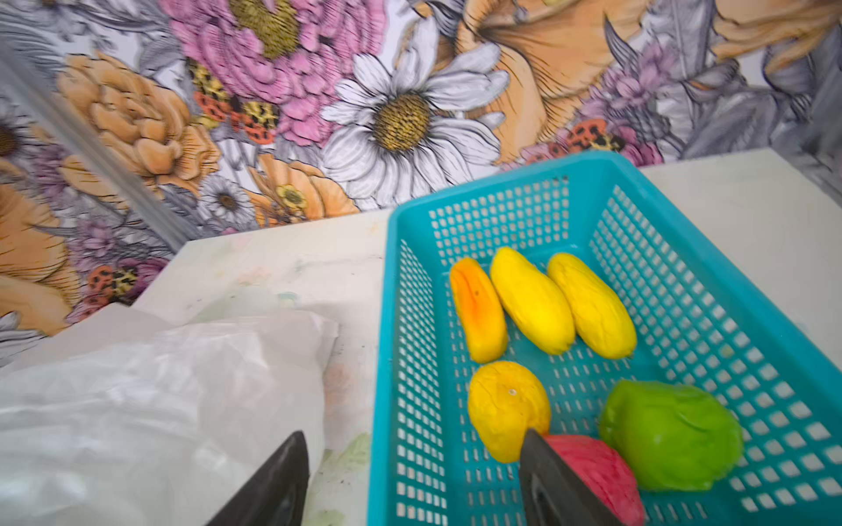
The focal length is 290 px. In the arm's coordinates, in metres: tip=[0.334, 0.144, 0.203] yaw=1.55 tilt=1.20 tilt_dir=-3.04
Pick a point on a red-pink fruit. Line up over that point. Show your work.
Red-pink fruit: pixel (597, 474)
Where the gripper would land: (484, 510)
Gap right in the image: about 0.085 m
Gap up in the image: about 0.015 m
Image right, in the arm's axes = (cos(yaw), sin(yaw)) = (cos(1.55), sin(1.55)) = (0.021, 1.000)
Image up, in the arm's axes = (-sin(yaw), cos(yaw)) = (-1.000, 0.021)
Move = gap right * image right + gap up * image up = 0.085 * (0.021, 1.000) + 0.015 * (-1.000, 0.021) = (-0.013, 0.085) m
Goal = tip + move = (0.334, 0.144) + (-0.013, 0.085) = (0.321, 0.229) m
Distance to move = sqrt((-0.013)^2 + 0.085^2) = 0.086 m
Lined up before moving (within 0.02 m)? 0.086 >= 0.02, so no
